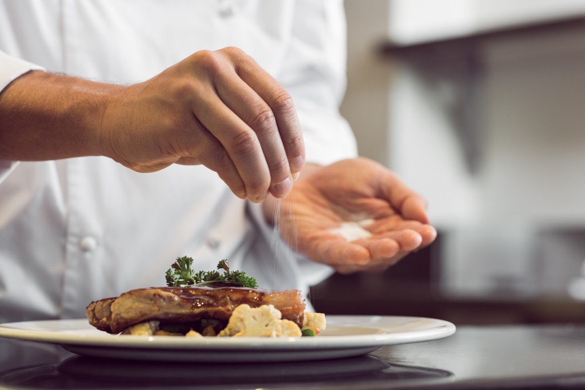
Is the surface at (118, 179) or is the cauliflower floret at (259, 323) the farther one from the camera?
Probably the surface at (118, 179).
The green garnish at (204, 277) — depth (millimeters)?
Estimated at 694 mm.
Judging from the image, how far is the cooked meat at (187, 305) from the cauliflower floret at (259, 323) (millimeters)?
The distance is about 49 mm.
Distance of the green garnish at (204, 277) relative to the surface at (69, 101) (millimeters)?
Best guess: 149 mm.
